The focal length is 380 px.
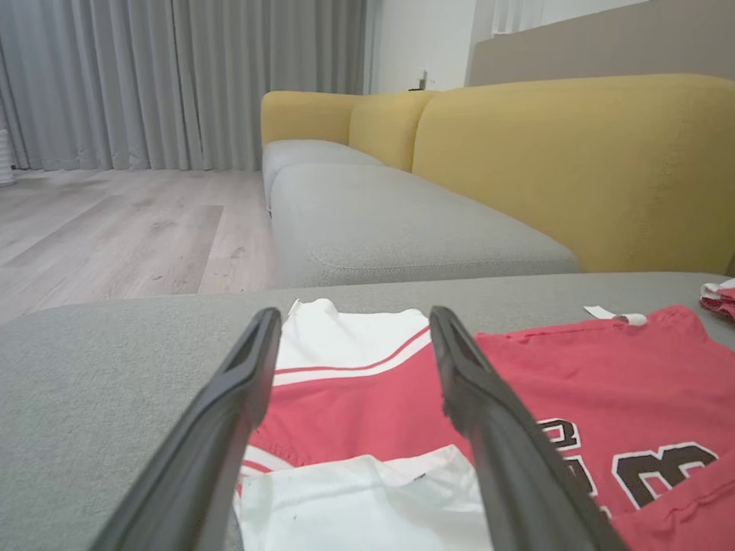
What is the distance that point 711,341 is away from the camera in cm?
35.0

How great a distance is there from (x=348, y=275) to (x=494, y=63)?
1.463 metres

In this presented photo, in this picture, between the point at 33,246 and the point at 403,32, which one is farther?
the point at 403,32

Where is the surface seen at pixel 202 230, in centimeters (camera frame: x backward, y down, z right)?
(-176.8, -21.5, -79.2)

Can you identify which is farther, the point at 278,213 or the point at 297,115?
the point at 297,115

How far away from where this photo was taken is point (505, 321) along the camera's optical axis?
370mm

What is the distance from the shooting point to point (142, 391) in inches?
10.02

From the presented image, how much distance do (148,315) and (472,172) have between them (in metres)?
1.071

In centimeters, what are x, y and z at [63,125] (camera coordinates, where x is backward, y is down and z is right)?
(-292.0, -122.8, -248.3)

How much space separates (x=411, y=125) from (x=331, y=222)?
1097 millimetres

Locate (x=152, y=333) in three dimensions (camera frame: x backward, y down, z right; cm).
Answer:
(-32.8, 5.2, -19.5)

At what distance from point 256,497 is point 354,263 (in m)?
0.455

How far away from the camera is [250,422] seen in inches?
3.02

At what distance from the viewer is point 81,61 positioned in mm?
2806

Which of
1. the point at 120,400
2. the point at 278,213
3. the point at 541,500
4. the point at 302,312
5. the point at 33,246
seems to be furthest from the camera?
the point at 33,246

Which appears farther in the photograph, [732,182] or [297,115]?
[297,115]

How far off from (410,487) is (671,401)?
0.213m

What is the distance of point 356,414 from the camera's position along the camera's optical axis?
23.2 cm

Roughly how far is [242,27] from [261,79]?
1.299 ft

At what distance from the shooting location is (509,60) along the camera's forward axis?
59.58 inches

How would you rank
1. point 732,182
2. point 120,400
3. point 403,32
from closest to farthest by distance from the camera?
point 120,400, point 732,182, point 403,32

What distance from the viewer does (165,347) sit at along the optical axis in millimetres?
306

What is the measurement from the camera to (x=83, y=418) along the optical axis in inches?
8.98
